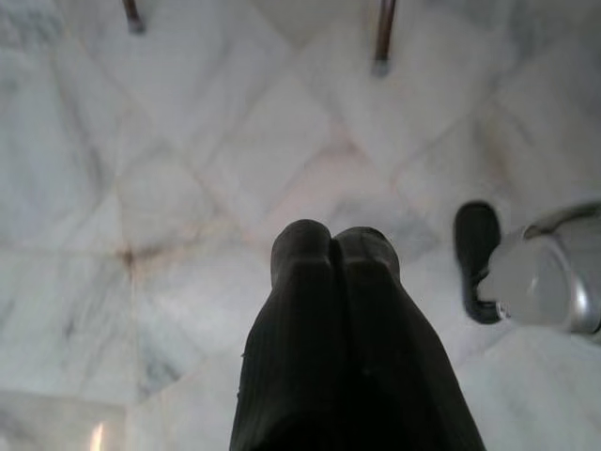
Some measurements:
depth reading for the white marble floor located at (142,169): 73.0 centimeters
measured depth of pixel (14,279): 80.0 centimeters
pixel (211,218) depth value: 70.6 centimeters
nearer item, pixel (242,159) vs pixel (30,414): Pixel (242,159)
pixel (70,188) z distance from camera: 76.6 centimeters
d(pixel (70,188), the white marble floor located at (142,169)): 16.4 centimeters
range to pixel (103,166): 74.9 centimeters
